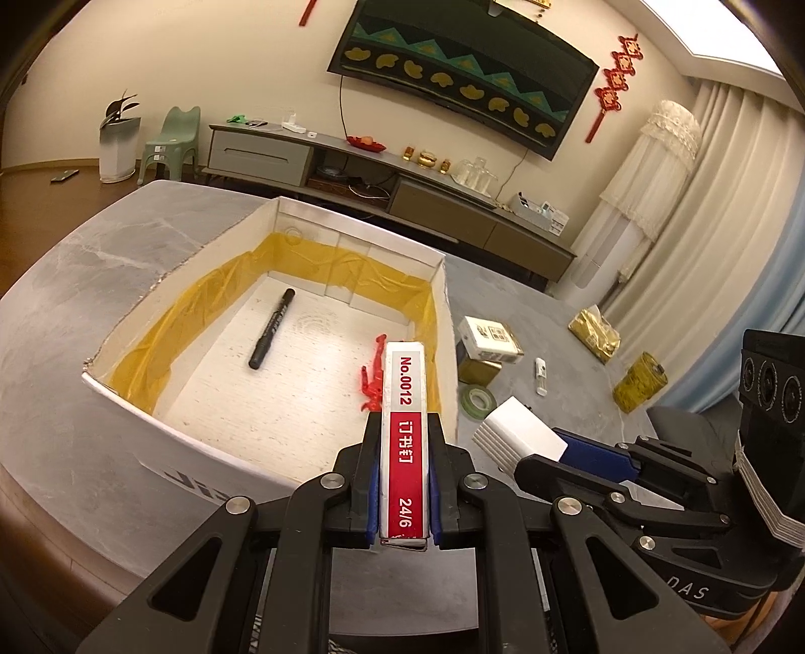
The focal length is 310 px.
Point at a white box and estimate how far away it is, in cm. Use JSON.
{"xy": [403, 439], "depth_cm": 9.1}
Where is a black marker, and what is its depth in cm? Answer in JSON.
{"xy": [266, 337], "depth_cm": 31.1}
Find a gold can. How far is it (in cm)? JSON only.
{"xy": [644, 380], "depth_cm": 47.0}
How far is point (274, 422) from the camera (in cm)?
26.0
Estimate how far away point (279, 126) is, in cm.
138.8
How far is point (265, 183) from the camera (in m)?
1.404
